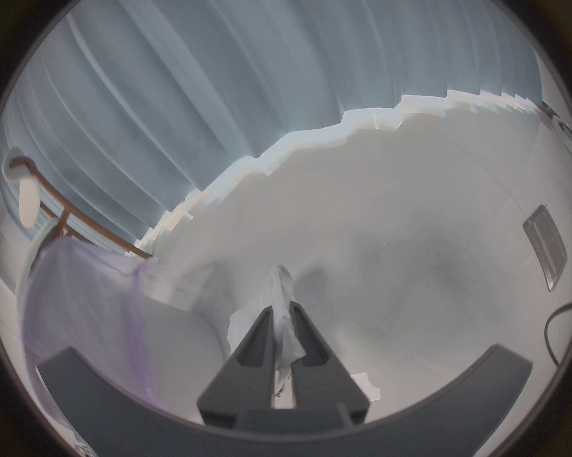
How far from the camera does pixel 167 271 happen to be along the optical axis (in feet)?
1.22

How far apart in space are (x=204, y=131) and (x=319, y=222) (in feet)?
1.44

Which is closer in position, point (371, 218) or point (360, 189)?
point (371, 218)

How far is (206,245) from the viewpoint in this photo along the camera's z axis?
1.135 ft

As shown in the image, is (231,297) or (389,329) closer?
(389,329)

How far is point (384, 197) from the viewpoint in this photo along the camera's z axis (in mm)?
208

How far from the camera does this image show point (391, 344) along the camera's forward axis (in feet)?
0.37

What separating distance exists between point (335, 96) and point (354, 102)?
7.5cm

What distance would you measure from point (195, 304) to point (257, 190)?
0.956ft

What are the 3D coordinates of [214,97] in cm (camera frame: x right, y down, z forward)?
(-16.9, -31.5, 27.9)

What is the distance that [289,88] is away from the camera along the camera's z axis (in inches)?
12.11

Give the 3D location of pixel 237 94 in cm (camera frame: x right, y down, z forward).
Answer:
(-11.8, -33.3, 29.8)

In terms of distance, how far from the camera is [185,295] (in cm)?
28.2

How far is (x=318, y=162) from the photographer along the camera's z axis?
333 mm

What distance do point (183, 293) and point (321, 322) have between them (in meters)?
0.30

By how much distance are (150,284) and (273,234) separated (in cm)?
47.1

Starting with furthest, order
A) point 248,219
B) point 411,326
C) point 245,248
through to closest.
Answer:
point 248,219 > point 245,248 > point 411,326

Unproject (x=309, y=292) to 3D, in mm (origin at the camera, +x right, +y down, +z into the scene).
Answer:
(31, 81, 185)

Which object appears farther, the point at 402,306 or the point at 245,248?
the point at 245,248

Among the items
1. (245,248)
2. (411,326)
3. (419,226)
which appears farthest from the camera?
(245,248)

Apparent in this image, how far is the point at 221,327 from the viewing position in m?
0.21

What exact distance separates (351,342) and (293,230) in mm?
179

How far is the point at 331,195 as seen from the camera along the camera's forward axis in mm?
260
